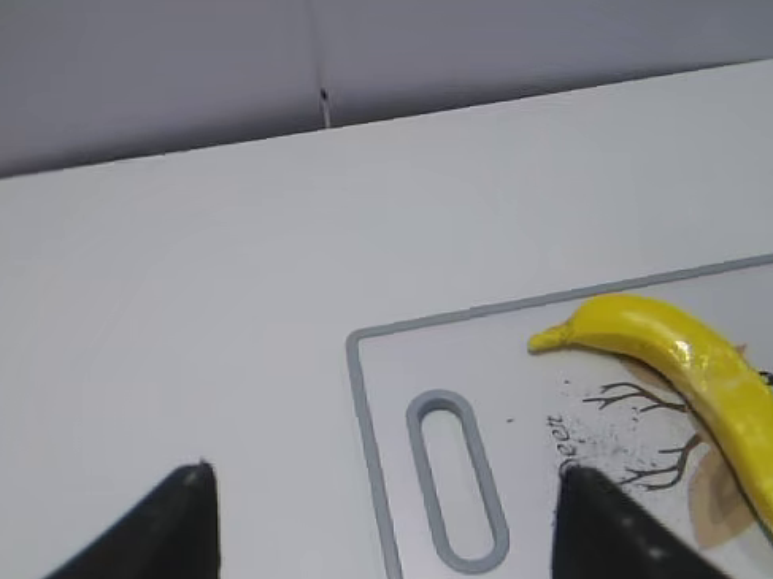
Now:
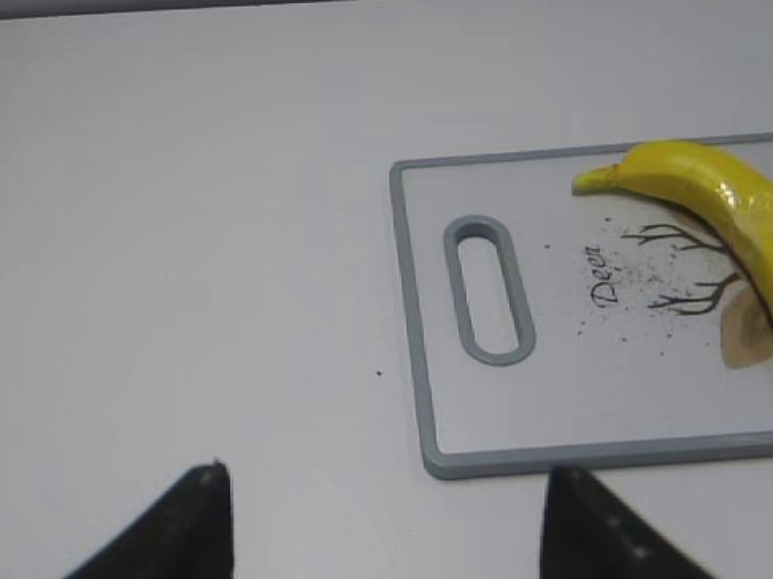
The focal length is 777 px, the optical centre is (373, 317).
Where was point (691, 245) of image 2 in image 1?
[651, 404]
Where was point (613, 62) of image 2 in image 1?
[553, 189]
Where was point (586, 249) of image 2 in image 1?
[549, 420]
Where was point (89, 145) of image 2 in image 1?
[34, 343]
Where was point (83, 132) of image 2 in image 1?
[26, 328]
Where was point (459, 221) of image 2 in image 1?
[420, 398]
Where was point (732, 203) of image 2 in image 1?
[687, 363]
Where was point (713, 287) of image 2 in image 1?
[677, 454]
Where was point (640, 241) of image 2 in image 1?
[601, 405]
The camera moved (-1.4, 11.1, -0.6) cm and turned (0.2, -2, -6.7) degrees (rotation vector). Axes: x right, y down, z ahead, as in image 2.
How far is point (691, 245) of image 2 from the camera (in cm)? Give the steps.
Match in image 1: (651, 404)
Lens distortion: small
Corrected for the turn = (651, 404) rotated by (-0.2, 2, 6.7) degrees = (670, 442)
Parallax in y = 442 - 245 = 197 px
Pixels from centre = 442 - 317 = 125 px
Depth = (focal length * move down - pixels from centre * move ahead) / parallax = (777 * 11.1 - 125 * (-0.6)) / 197 = (8624.7 - (-75)) / 197 = 8699.7 / 197 = 44.2 cm
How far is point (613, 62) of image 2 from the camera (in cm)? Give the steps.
Match in image 1: (553, 189)
Lens distortion: small
Corrected for the turn = (553, 189) rotated by (-0.2, 2, 6.7) degrees = (595, 214)
Parallax in y = 214 - 62 = 152 px
Pixels from centre = 214 - 317 = -103 px
Depth = (focal length * move down - pixels from centre * move ahead) / parallax = (777 * 11.1 - (-103) * (-0.6)) / 152 = (8624.7 - 61.8) / 152 = 8562.9 / 152 = 56.3 cm
